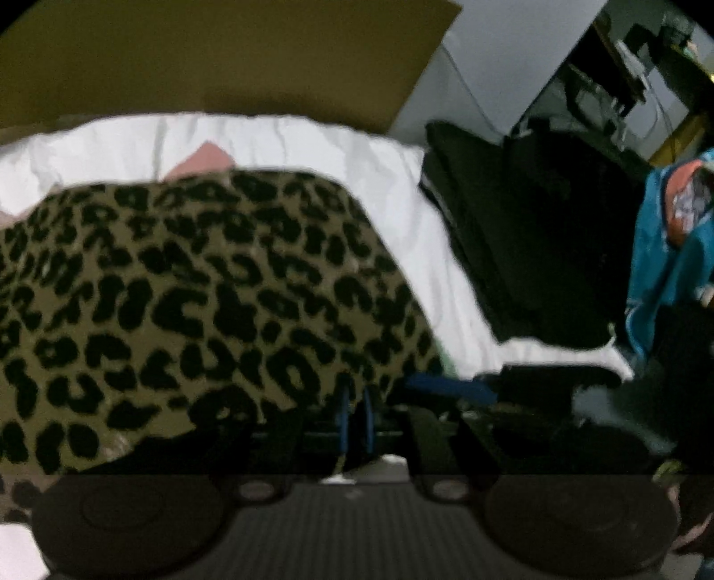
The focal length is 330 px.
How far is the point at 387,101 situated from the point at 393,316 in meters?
0.321

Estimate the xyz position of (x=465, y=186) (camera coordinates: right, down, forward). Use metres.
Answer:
(0.113, -0.130, 0.315)

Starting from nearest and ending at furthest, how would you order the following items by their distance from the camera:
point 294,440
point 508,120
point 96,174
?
1. point 294,440
2. point 96,174
3. point 508,120

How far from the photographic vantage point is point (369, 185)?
0.310 metres

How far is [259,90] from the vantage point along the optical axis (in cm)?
32.9

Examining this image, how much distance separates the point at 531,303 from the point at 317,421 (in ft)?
0.862

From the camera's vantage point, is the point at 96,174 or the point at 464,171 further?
the point at 464,171

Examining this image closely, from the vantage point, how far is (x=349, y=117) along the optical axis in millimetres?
384

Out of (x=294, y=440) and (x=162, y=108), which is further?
(x=162, y=108)

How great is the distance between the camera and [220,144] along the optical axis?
0.268m

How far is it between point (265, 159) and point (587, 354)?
0.399 m

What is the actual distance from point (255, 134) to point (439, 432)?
32.9 centimetres

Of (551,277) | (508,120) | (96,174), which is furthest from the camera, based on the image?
(508,120)

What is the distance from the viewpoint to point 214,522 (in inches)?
1.84

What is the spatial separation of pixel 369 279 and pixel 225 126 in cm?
23.4

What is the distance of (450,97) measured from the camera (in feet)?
1.177

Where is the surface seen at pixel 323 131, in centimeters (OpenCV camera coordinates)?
(-3.8, -20.2, 33.4)

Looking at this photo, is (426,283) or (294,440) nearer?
(294,440)

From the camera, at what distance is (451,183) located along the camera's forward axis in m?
0.320

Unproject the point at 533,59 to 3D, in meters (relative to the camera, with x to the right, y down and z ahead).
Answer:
(0.236, -0.336, 0.298)

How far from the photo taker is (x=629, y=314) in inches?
13.02

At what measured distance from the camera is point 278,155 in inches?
11.49

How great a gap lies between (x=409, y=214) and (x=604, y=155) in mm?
322
